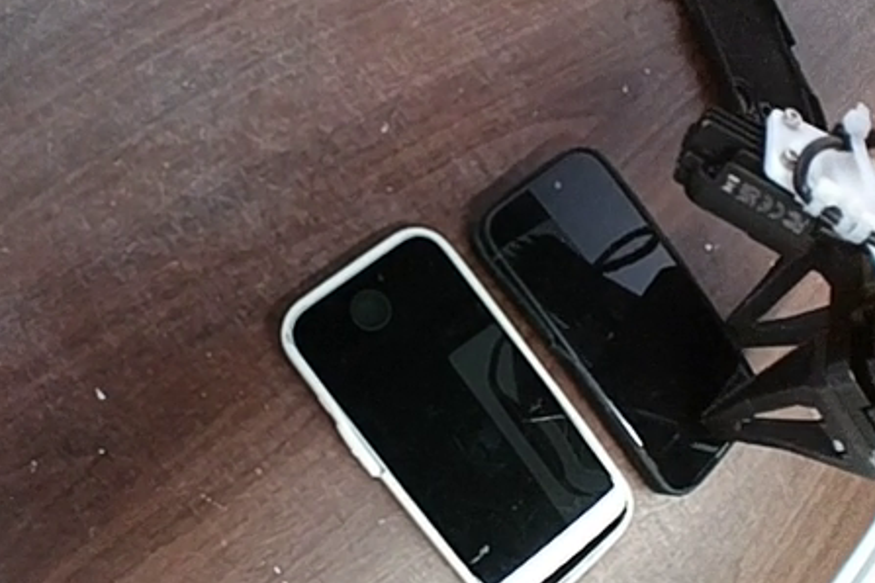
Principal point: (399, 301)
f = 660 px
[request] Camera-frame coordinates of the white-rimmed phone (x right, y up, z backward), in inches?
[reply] (0.5, -1.4, -9.7)
